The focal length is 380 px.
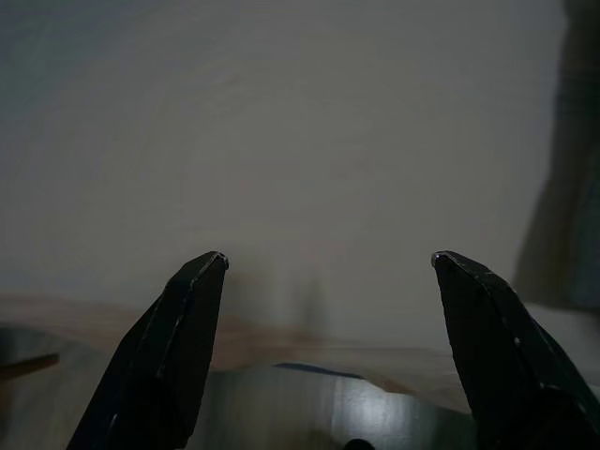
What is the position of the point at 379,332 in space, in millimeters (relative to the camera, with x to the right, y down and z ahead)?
(57, 81, 282)

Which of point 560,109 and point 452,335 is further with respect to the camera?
point 560,109

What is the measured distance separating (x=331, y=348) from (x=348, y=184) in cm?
14.4

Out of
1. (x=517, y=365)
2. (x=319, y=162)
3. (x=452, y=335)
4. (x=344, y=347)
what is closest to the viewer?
(x=517, y=365)

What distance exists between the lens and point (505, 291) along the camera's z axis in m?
0.083

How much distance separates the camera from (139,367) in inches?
2.63

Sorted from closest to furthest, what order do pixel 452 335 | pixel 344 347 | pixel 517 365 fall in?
1. pixel 517 365
2. pixel 452 335
3. pixel 344 347

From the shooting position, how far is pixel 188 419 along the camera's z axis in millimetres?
78

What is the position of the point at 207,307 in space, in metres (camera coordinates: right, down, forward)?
(-0.023, 0.021, 0.094)

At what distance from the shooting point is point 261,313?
0.990ft

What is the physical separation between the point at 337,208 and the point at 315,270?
0.198 feet

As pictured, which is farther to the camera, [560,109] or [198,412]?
[560,109]

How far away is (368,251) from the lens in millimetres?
311

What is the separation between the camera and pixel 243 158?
37.6cm

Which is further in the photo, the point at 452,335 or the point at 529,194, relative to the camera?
the point at 529,194

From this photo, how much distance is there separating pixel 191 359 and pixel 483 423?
6.3cm

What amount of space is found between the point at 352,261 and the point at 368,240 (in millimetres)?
23

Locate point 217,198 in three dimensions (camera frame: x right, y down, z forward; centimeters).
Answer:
(-7.9, -2.3, 35.6)

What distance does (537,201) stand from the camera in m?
0.316

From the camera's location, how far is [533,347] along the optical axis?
0.230ft

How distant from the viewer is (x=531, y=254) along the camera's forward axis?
0.293 meters

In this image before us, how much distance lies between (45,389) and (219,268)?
97.7 centimetres

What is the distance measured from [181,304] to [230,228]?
0.262 metres
